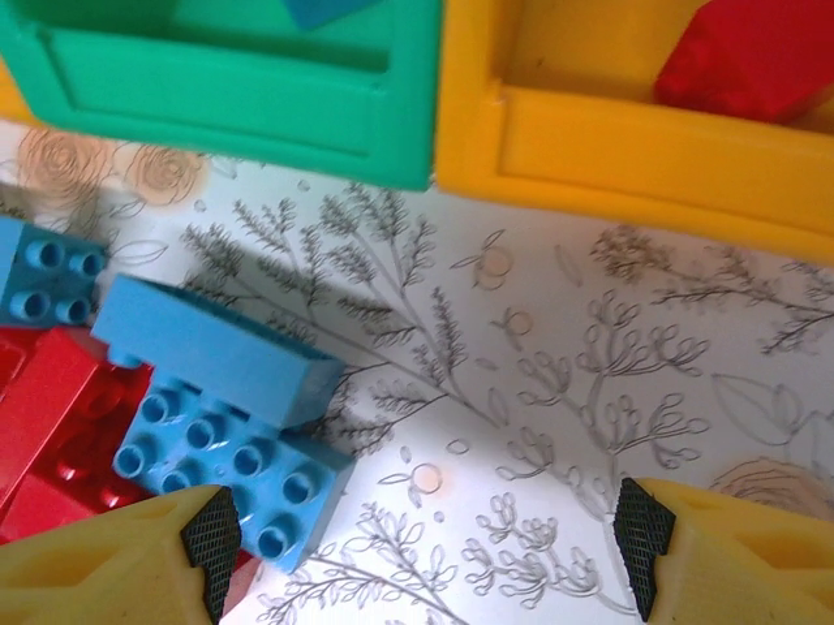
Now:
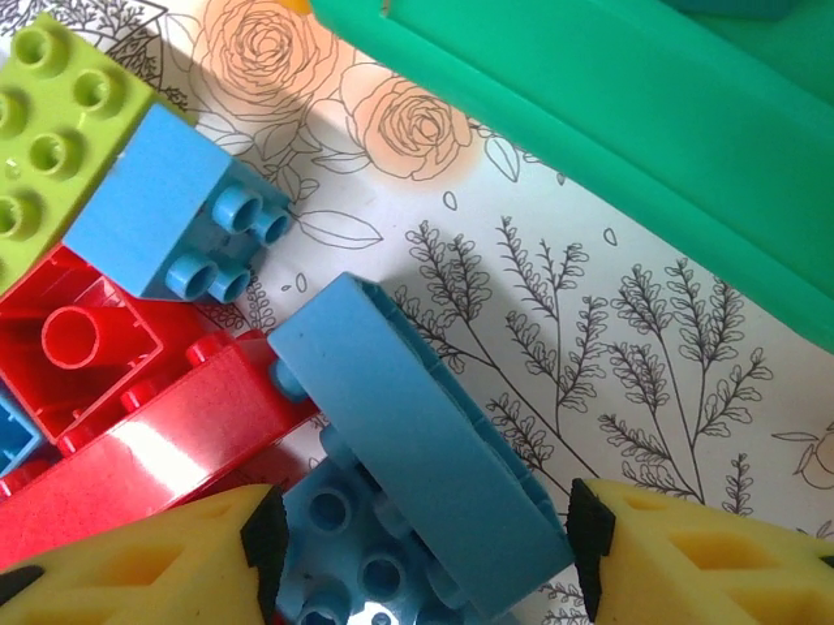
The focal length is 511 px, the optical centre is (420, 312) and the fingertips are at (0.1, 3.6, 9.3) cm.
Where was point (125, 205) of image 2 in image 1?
out of view
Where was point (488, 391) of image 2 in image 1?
[263, 314]
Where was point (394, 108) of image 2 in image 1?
[149, 164]
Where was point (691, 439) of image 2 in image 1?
[400, 292]
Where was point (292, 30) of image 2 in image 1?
[74, 143]
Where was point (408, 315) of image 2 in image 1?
[197, 288]
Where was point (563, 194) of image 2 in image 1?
[266, 173]
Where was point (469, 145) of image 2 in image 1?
[201, 167]
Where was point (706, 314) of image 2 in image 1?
[380, 207]
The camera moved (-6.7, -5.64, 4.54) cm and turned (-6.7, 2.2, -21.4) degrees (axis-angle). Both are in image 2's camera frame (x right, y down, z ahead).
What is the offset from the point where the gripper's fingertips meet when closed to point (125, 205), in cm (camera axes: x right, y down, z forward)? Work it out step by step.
Same point in image 1: out of view, so can't triangulate
Estimated depth ~ 9.3 cm
Right of the camera = (x - centre x) * depth / focal length = (125 - 420) * 9.3 / 511 = -5.4 cm
Down from the camera = (y - centre y) * depth / focal length = (205 - 312) * 9.3 / 511 = -1.9 cm
From the fingertips = (right, down, depth) - fingertips = (-5.4, -1.9, 9.3) - (0.1, 3.6, 9.3) = (-5.5, -5.5, 0.0) cm
Between the fingers? no
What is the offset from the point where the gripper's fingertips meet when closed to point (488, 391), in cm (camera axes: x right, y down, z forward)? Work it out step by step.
Same point in image 1: (263, 314)
Lens distortion: small
Without the rotation = (263, 314) rotated by (6.7, -2.2, 21.4) degrees = (261, 192)
Disparity in x = 261 - 488 = -227 px
Pixels from centre = 261 - 420 = -159 px
Depth = (focal length * move right - pixels from centre * move ahead) / disparity = (511 * (-6.7) - (-159) * 4.54) / (-227) = (-3423.7 - (-721.86)) / (-227) = -2701.84 / (-227) = 11.9 cm
Right of the camera = (x - centre x) * depth / focal length = (488 - 420) * 11.9 / 511 = 1.6 cm
Down from the camera = (y - centre y) * depth / focal length = (391 - 312) * 11.9 / 511 = 1.8 cm
From the fingertips = (right, down, depth) - fingertips = (1.6, 1.8, 11.9) - (0.1, 3.6, 9.3) = (1.5, -1.8, 2.6) cm
Between the fingers? no
